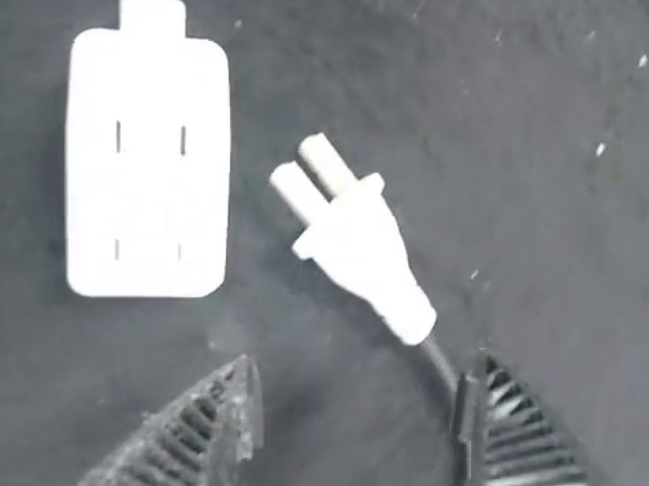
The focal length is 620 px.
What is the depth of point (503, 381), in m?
0.115
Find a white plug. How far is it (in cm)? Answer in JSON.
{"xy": [352, 238], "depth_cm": 14.2}
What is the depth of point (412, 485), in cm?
18.4
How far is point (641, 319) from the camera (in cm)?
18.5
